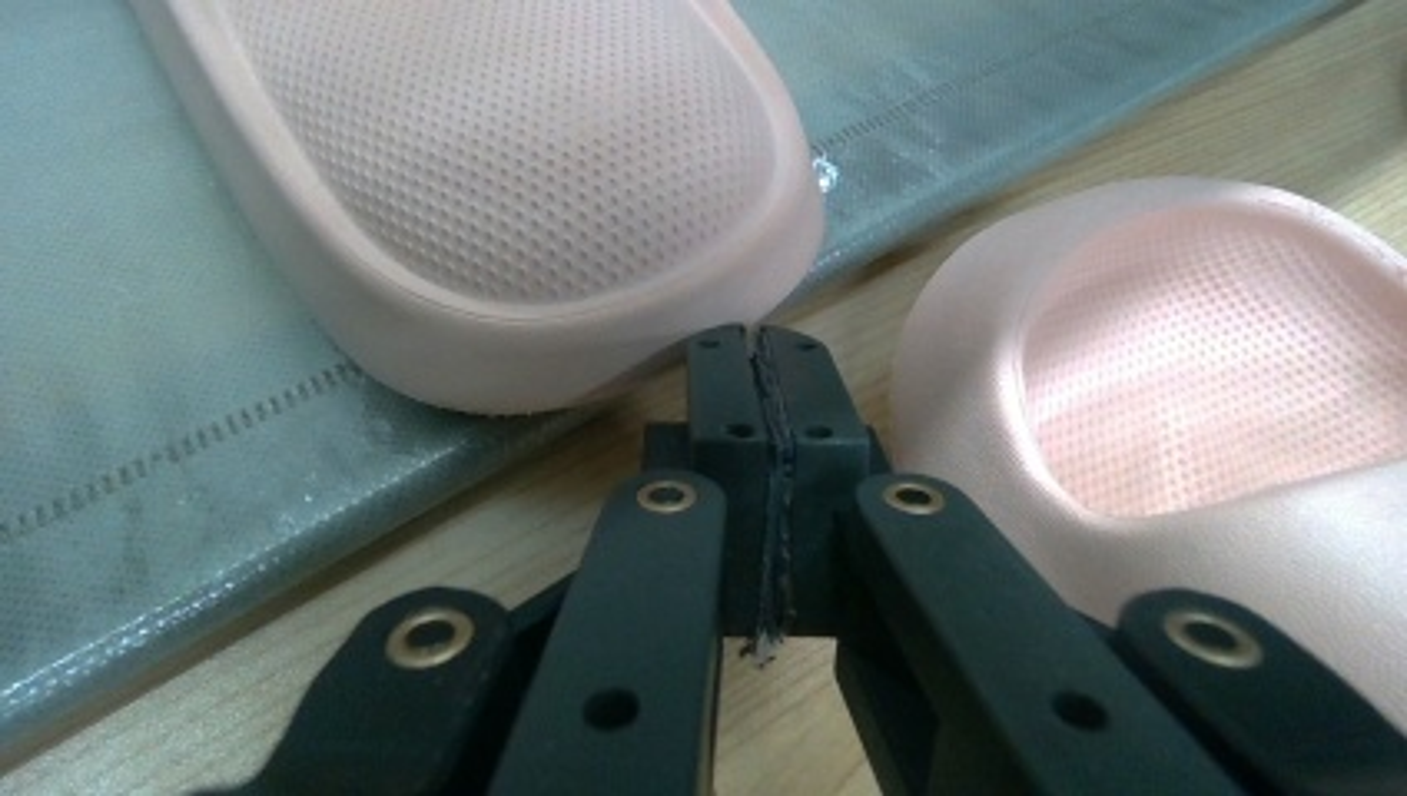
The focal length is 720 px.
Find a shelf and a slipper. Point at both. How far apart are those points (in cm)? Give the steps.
Shelf: pixel (150, 449), depth ≈ 11.0 cm
Slipper: pixel (499, 184), depth ≈ 10.1 cm
Gap across the image ≈ 6.8 cm
Depth gap = 11.0 - 10.1 = 0.9 cm
Total distance = √(gap across the image² + depth gap²) = √(6.8² + 0.9²) = 6.9 cm
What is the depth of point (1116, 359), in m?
0.110
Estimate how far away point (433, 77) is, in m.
0.107
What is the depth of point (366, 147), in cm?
10.0
